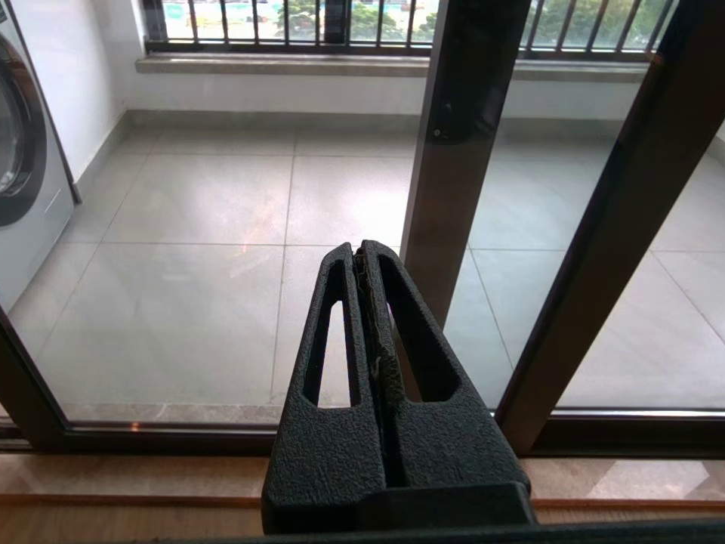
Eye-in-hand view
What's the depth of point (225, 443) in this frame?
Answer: About 37.9 inches.
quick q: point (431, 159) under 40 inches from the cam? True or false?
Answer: True.
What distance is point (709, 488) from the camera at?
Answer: About 40.0 inches.
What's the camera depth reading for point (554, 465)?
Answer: About 40.4 inches.
